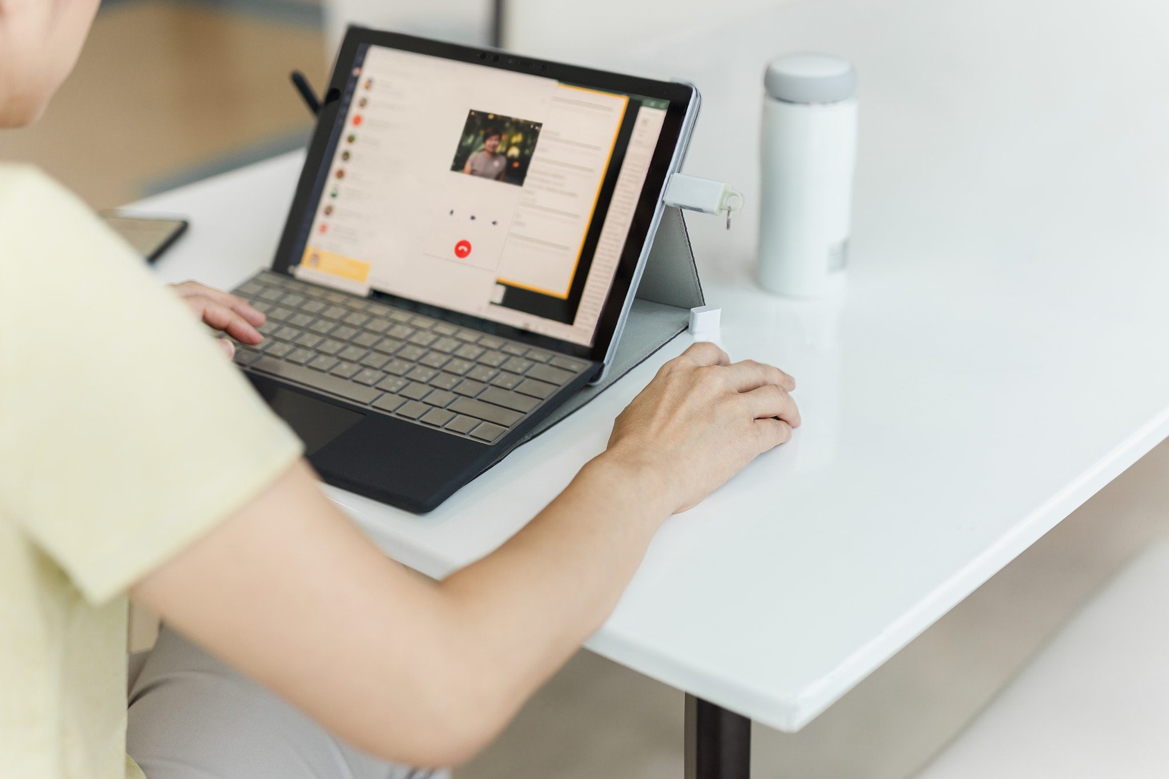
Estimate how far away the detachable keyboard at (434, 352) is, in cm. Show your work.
Edge pixels: (235, 291), (567, 384)
Actual span across the view ≈ 28.1 cm
Span in pixels = √((567 - 235)² + (384 - 291)²) = 345 px
Focal length ≈ 1040 px
Depth = focal length × actual span / span in pixels = 1040 × 28.1 / 345 = 84.7 cm
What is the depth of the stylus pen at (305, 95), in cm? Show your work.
Edge pixels: (292, 70), (319, 112)
Actual span across the view ≈ 5.5 cm
Span in pixels = √((319 - 292)² + (112 - 70)²) = 50 px
Depth = focal length × actual span / span in pixels = 1040 × 5.5 / 50 = 114.4 cm
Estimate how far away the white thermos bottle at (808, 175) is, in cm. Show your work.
Edge pixels: (814, 53), (801, 297)
Actual span across the view ≈ 22.1 cm
Span in pixels = √((814 - 801)² + (297 - 53)²) = 244 px
Depth = focal length × actual span / span in pixels = 1040 × 22.1 / 244 = 94.2 cm
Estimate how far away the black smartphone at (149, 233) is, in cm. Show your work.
Edge pixels: (100, 215), (187, 226)
Actual span across the view ≈ 9.5 cm
Span in pixels = √((187 - 100)² + (226 - 215)²) = 88 px
Depth = focal length × actual span / span in pixels = 1040 × 9.5 / 88 = 112.3 cm
